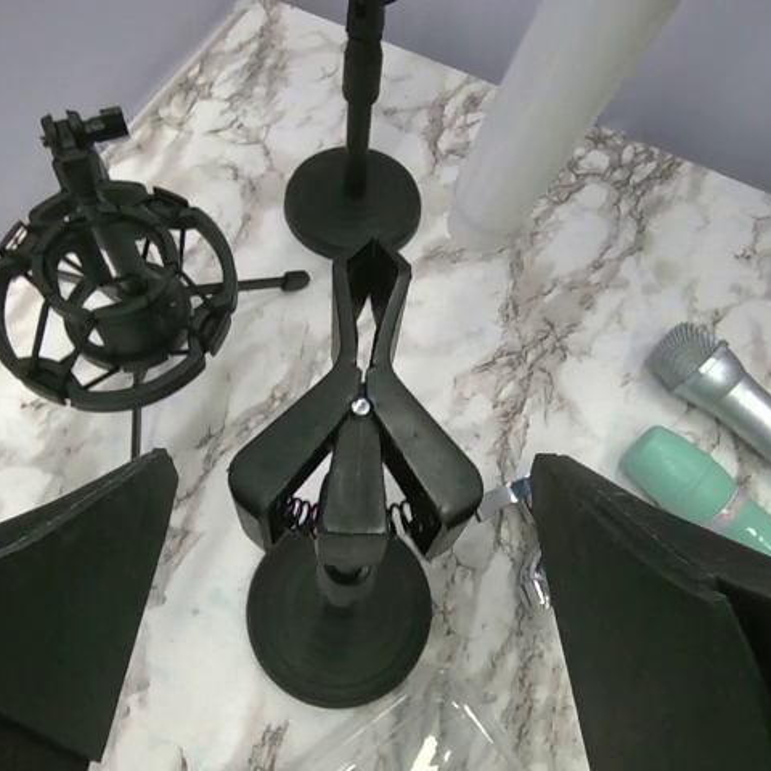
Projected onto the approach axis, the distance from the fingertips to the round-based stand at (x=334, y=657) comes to 0.03 metres.
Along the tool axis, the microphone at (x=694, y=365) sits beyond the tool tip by 0.21 metres.
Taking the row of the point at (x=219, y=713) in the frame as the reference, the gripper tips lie above it.
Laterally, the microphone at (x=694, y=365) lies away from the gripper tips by 0.22 metres right.
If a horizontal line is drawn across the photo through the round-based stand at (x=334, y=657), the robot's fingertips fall above it.
